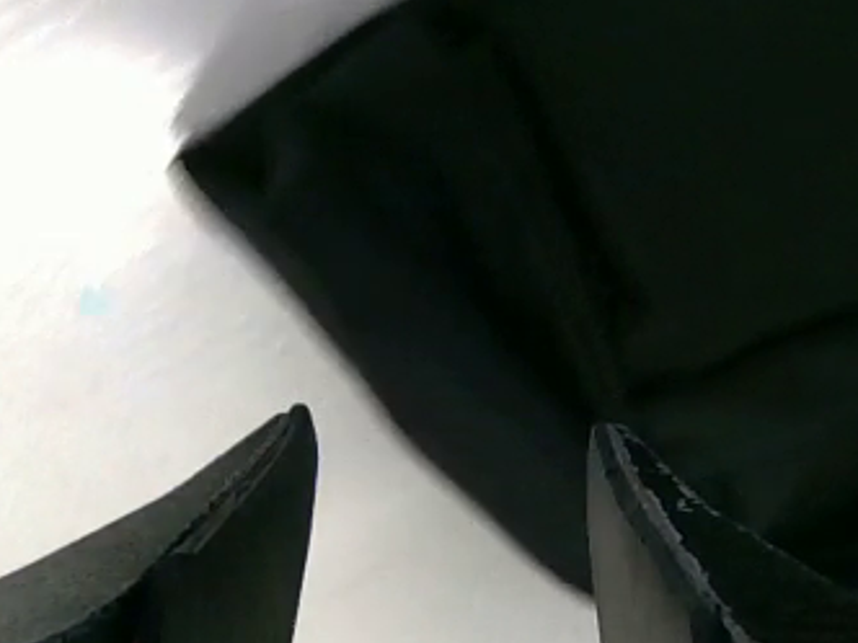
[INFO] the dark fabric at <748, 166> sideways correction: right 0.061 m
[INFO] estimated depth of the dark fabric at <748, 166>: 0.218 m
